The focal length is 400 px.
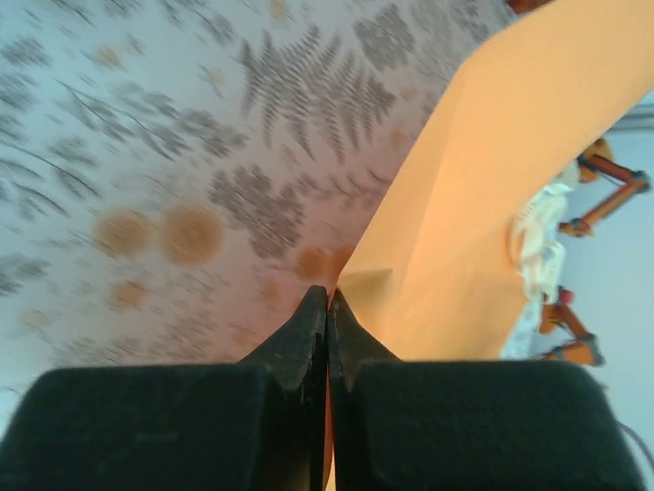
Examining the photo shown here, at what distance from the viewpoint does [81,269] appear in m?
0.23

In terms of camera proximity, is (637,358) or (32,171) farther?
(637,358)

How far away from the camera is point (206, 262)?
27.4cm

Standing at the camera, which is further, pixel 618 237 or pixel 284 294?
pixel 618 237

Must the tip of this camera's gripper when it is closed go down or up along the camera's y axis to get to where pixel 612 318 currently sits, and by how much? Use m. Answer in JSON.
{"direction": "down", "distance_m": 0.100}

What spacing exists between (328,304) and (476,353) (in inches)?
18.52

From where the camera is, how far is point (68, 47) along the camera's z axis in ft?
0.67

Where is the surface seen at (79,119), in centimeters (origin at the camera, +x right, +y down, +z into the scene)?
(-13.1, -6.8, 21.3)

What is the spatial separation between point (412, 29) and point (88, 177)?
302 millimetres

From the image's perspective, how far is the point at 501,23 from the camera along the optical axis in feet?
1.49

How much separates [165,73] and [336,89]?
13.6 centimetres

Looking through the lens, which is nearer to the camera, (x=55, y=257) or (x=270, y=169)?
(x=55, y=257)

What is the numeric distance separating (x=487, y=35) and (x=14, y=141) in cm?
45.5

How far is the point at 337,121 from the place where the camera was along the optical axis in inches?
12.85

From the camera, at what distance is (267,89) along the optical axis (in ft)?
0.92

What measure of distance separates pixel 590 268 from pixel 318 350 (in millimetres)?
757

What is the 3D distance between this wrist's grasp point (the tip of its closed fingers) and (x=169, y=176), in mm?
152

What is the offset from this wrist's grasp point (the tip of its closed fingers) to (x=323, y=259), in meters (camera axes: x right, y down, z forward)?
(-0.001, -0.008, 0.192)

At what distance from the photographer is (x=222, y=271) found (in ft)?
0.93

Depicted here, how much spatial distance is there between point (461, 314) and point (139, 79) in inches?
16.72

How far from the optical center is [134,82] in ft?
0.74

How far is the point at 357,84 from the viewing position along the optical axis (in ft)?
1.09

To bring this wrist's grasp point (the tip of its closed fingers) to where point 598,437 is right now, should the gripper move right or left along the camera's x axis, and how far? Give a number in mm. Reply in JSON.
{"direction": "right", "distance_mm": 19}

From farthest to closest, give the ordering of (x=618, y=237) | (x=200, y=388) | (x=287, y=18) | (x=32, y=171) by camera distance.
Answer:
(x=618, y=237) > (x=287, y=18) > (x=32, y=171) > (x=200, y=388)

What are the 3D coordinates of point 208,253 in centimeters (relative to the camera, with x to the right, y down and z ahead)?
(-7.8, 0.5, 27.4)

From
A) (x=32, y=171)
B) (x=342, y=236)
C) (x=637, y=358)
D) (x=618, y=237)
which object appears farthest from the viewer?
(x=618, y=237)

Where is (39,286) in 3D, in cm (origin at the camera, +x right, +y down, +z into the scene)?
(-15.4, 2.2, 21.4)
